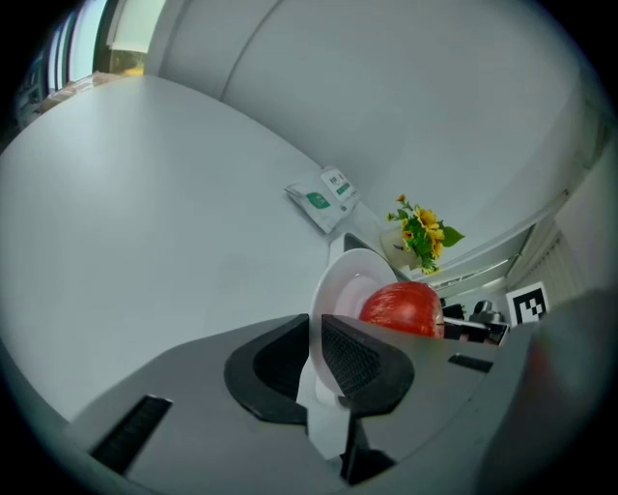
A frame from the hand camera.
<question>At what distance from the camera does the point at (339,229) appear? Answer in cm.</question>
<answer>29.8 centimetres</answer>
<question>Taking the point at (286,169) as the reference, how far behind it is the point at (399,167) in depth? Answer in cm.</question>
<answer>19.4 centimetres</answer>
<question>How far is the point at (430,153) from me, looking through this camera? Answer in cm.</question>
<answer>40.1 centimetres</answer>
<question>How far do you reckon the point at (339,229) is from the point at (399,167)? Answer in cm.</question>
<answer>42.9 centimetres</answer>
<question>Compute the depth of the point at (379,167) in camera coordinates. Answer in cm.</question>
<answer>48.8 centimetres</answer>
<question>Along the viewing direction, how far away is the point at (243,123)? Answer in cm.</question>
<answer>27.1 centimetres</answer>
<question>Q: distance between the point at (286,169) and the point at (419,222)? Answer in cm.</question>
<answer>33.8 centimetres</answer>
